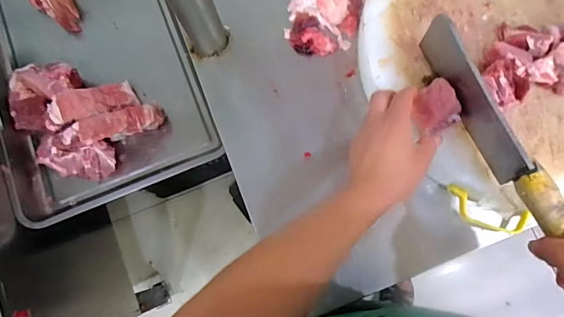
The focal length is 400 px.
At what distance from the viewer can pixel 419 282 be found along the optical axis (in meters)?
1.34

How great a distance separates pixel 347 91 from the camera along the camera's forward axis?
0.58 meters

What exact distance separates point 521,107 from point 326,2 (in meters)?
0.31

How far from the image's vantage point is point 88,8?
846 mm

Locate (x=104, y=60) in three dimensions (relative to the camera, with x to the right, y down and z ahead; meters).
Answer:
(-0.367, -0.204, 0.836)

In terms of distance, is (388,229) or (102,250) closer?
(388,229)

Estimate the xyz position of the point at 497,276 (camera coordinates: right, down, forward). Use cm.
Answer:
(69.9, 38.4, 125.6)

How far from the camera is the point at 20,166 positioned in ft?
2.40

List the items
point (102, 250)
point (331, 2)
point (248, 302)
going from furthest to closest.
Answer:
1. point (102, 250)
2. point (331, 2)
3. point (248, 302)

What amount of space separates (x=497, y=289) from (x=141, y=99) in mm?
1206

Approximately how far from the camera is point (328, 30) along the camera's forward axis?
0.59 metres

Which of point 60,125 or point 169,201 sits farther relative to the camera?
point 169,201

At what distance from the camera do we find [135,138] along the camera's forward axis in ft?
2.58

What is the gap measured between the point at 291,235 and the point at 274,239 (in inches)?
0.59

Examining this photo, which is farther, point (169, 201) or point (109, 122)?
point (169, 201)

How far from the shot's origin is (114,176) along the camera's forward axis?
2.523ft

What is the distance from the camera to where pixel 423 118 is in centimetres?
46.7

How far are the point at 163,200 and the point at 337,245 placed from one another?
1.10m

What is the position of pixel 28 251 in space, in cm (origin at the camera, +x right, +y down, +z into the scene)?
(-43.8, 16.2, 70.5)

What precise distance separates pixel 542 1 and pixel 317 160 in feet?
1.25

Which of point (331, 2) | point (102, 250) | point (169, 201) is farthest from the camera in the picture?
point (169, 201)

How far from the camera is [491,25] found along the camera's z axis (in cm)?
52.8

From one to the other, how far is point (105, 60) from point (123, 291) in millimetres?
536
